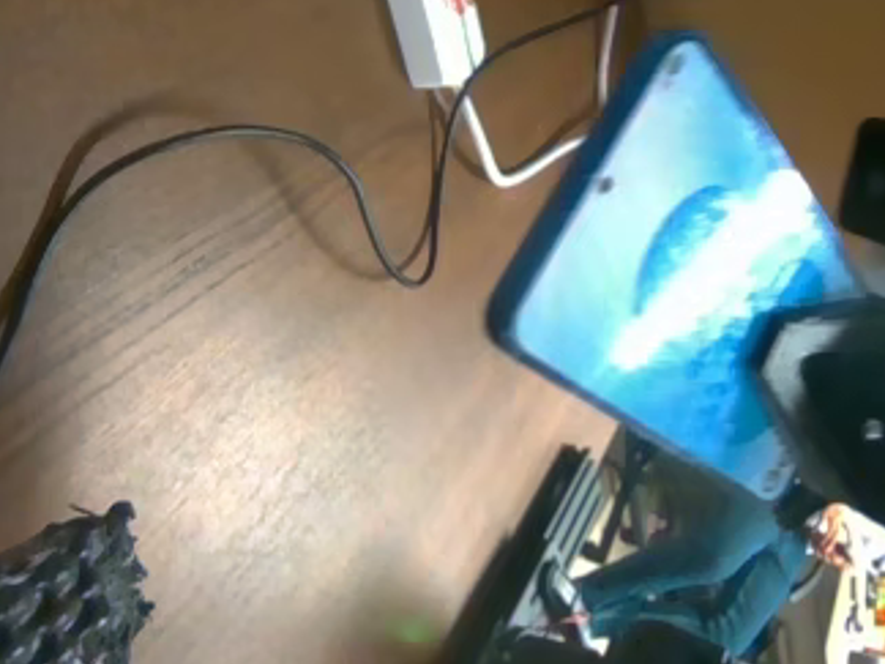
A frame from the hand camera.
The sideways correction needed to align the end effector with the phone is 2.8 cm right.
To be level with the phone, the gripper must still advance 10.8 cm.
